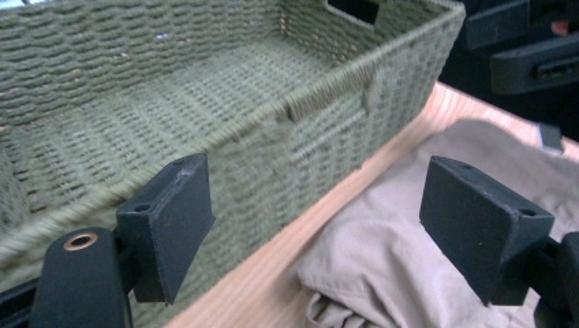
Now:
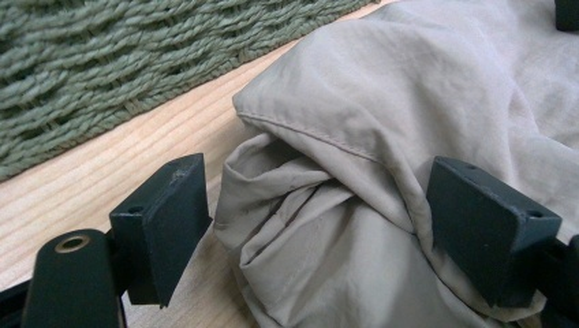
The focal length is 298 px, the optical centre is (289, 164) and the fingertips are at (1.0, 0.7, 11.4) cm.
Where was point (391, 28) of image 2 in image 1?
[373, 223]
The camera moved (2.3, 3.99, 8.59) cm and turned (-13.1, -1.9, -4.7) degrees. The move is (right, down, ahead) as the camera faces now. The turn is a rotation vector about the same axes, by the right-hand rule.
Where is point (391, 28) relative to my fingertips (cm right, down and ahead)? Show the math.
Same point in image 1: (373, 223)
Lens distortion: small
With the camera's turn undone = (373, 223) rotated by (13.1, 1.9, 4.7) degrees = (380, 161)
Shift in y = 161 - 28 = 133 px
Pixels from centre = 161 - 164 = -3 px
Depth = (focal length · move down - pixels from centre · move ahead) / shift = (298 · 3.99 - (-3) · 8.59) / 133 = (1189.02 - (-25.77)) / 133 = 1214.79 / 133 = 9.1 cm
Right of the camera = (x - centre x) · depth / focal length = (391 - 289) · 9.1 / 298 = 3.1 cm
Down from the camera = (y - centre y) · depth / focal length = (28 - 164) · 9.1 / 298 = -4.2 cm
Offset = (right, down, depth) - fingertips = (3.1, -4.2, 9.1) - (1.0, 0.7, 11.4) = (2.1, -4.9, -2.3) cm
Is that point where the fingertips would close? no
